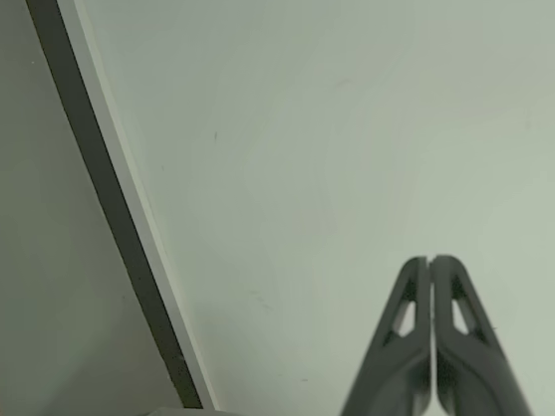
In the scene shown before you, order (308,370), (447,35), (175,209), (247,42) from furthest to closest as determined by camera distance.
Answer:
(308,370), (175,209), (247,42), (447,35)

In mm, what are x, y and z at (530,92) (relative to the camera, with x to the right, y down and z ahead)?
(308, -148, 553)

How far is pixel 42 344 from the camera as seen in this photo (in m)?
0.72

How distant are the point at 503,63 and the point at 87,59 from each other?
52.0cm

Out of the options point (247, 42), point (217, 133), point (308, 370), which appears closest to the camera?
point (247, 42)

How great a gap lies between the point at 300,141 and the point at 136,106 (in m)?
0.22

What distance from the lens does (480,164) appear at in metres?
0.62

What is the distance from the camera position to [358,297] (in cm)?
78.9

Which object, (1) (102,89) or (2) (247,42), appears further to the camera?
(1) (102,89)

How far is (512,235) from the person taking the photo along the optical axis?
0.65 meters

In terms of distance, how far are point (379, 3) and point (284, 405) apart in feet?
2.50

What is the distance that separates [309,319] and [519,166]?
437mm

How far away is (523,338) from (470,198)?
0.29 m

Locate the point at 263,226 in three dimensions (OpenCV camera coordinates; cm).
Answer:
(-1.7, 2.8, 76.8)

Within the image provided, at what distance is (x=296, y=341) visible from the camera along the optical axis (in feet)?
2.87

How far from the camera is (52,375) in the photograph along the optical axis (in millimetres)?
737

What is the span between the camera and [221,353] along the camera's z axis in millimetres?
941

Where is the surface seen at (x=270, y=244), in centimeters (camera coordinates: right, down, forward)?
(-0.8, 5.7, 78.2)

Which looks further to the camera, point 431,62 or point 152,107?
point 152,107

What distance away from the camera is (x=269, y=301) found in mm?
845

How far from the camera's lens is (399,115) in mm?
620

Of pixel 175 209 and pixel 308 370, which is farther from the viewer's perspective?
pixel 308 370

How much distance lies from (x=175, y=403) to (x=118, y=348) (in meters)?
0.22
